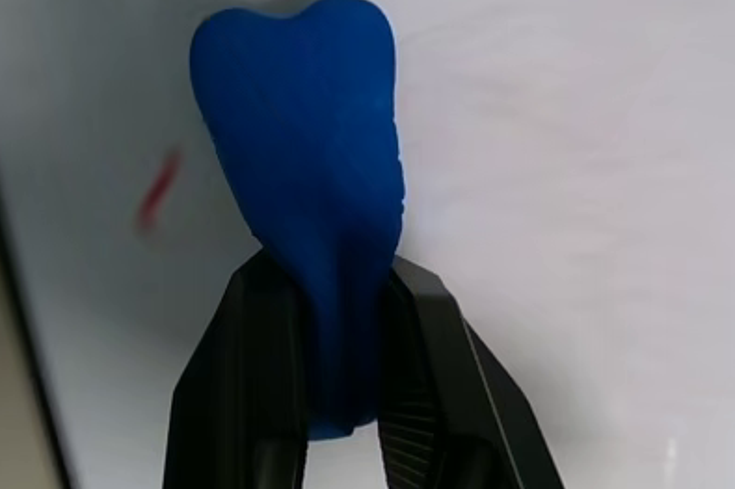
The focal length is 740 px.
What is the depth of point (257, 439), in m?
0.08
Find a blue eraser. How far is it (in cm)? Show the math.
Position in the image: (294, 93)
Edges: (286, 17), (345, 434)
Size in pixels = √((345 − 286)² + (434 − 17)²) = 421 px
True size ≈ 6.8 cm
Depth = focal length × true size / size in pixels = 740 × 6.8 / 421 = 12.0 cm
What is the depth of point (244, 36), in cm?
11.5
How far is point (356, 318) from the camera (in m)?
0.12
